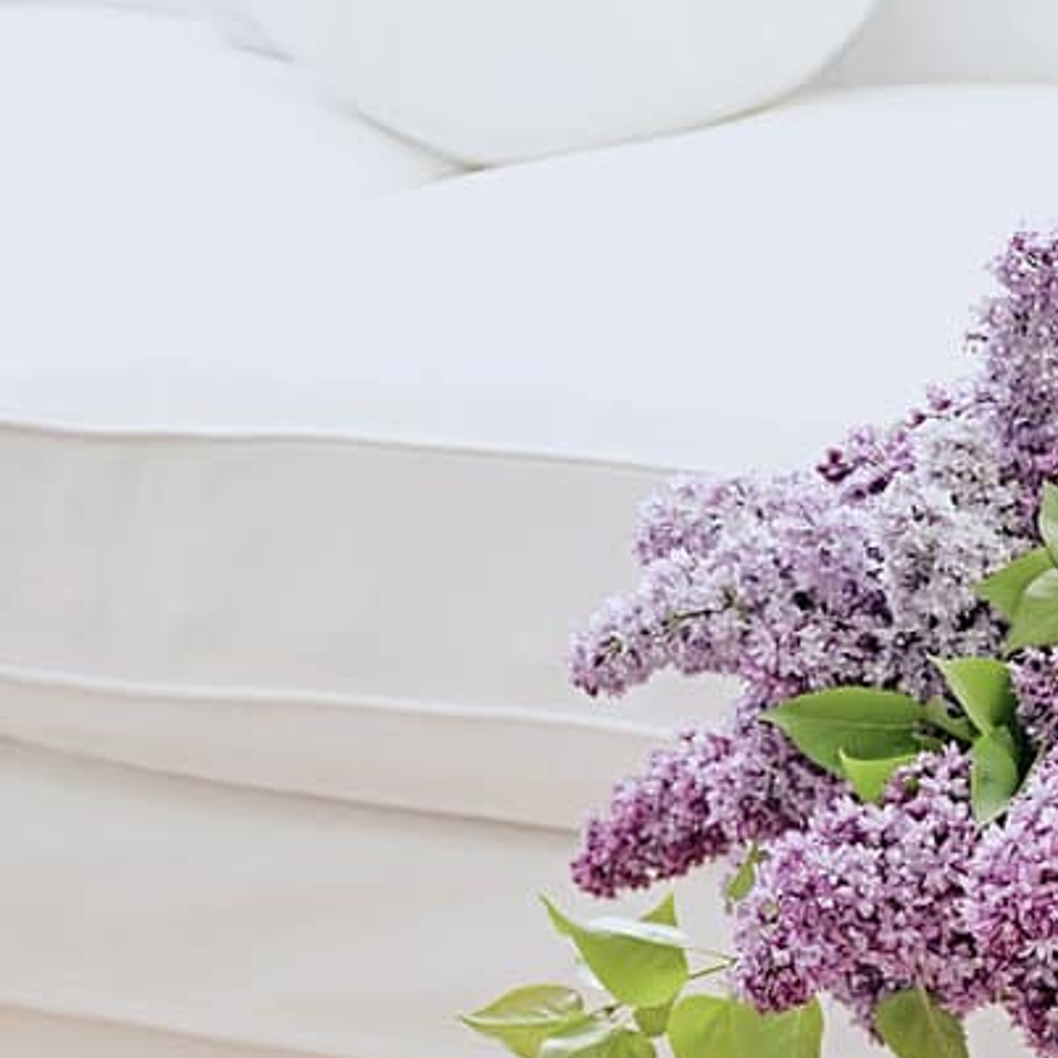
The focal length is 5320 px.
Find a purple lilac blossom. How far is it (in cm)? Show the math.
Pixel: (864, 901)
Endpoints: (748, 998), (969, 811)
Apparent span = √((969 - 748)² + (998 - 811)²) = 289 px
True span ≈ 10.3 cm
Distance from the camera = focal length × true span / apparent span = 5320 × 10.3 / 289 = 189.6 cm
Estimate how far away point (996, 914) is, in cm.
184.9
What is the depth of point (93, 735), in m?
2.562
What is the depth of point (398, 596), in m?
2.459
